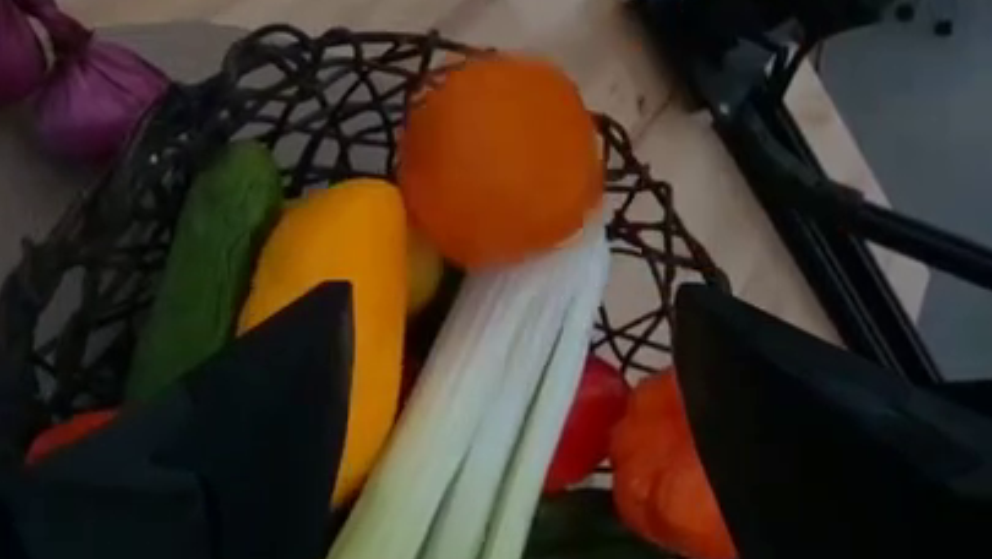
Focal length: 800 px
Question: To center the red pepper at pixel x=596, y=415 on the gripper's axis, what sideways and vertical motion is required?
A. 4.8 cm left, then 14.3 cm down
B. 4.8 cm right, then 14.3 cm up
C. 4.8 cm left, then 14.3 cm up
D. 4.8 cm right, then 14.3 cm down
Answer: D

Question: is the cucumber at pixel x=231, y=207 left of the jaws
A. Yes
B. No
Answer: A

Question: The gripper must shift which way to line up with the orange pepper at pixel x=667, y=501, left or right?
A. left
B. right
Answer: B

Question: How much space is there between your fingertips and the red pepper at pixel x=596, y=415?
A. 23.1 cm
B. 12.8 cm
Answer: A

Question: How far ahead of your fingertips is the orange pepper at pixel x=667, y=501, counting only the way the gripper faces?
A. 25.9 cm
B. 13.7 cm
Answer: B

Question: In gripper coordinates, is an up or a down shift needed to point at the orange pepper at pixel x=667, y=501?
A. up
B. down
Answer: B

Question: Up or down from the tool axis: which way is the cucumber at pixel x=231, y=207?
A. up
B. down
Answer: B

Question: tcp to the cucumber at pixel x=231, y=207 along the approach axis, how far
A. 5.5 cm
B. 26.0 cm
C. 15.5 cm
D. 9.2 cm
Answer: C

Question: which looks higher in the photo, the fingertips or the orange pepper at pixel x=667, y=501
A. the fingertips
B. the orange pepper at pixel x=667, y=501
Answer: A

